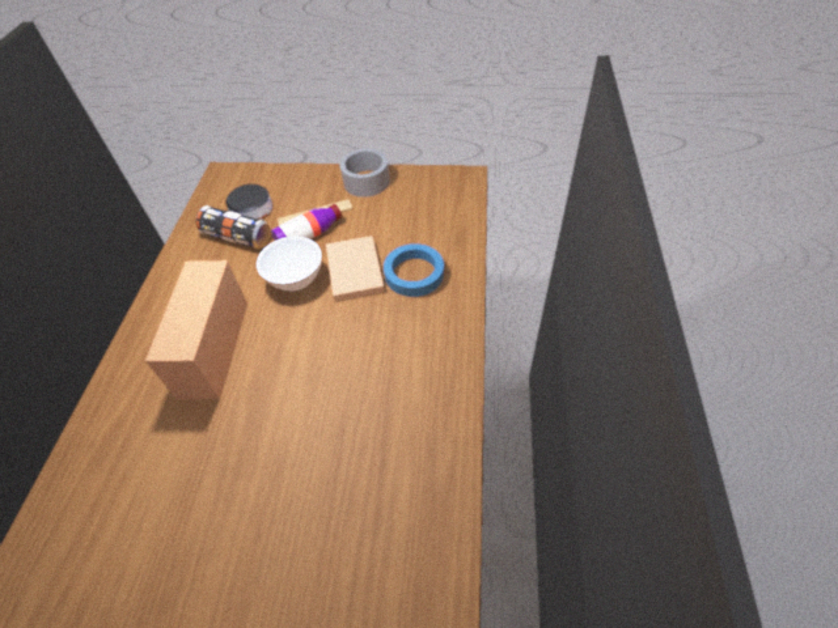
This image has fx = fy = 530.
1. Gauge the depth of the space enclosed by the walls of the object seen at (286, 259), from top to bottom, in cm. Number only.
5.1
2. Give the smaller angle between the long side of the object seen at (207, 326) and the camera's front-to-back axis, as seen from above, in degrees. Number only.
5
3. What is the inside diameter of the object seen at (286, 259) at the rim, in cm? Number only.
10.0
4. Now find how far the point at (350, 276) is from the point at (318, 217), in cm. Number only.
14.4
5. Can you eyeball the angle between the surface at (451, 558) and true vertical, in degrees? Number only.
90
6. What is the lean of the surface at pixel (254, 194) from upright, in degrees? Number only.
90
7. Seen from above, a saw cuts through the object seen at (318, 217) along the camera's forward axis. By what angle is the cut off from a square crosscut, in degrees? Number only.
37
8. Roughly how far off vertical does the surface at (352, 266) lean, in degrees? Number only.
90
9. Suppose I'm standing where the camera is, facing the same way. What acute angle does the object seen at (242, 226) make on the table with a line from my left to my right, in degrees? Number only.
22
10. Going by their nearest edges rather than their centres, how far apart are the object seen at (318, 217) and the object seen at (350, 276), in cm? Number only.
3.4
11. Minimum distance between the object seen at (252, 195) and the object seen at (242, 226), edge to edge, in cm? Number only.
0.8
